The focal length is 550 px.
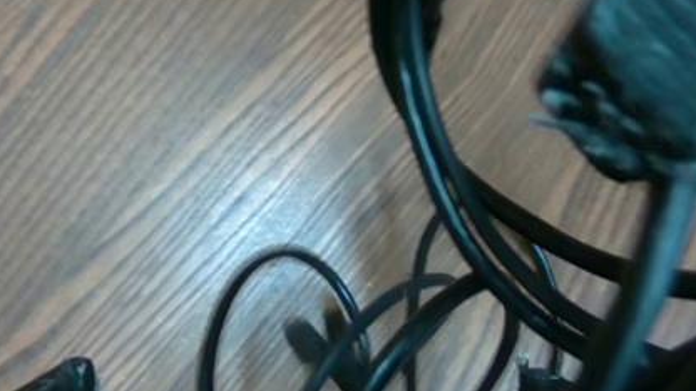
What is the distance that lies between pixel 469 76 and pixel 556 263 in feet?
0.36

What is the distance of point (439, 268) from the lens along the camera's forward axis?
27.1cm

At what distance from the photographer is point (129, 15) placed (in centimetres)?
29.3

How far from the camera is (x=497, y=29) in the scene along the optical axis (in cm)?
31.2

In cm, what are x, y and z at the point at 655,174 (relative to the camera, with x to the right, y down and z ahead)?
(2.8, -0.2, 5.2)

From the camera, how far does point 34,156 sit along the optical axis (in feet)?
0.87

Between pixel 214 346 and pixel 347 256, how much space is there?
0.08 metres

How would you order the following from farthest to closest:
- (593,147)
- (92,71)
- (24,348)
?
1. (92,71)
2. (24,348)
3. (593,147)

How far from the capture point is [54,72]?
0.28 m

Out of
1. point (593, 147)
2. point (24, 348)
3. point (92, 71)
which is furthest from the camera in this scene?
point (92, 71)

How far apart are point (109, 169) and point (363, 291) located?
5.56 inches

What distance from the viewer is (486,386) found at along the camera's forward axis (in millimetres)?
258

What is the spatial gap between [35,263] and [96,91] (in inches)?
3.68

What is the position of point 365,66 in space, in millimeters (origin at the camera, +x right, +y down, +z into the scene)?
(9, -70, 297)

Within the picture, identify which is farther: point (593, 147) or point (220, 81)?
point (220, 81)

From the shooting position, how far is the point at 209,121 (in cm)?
28.0

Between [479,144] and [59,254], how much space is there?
21.9 cm

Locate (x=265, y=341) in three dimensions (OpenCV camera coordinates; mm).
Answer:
(-39, 69, 253)

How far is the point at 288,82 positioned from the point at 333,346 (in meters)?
0.14

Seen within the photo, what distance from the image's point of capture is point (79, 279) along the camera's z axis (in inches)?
9.91

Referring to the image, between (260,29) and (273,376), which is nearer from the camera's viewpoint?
(273,376)

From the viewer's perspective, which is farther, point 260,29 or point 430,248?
point 260,29

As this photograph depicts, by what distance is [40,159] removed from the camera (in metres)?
0.27
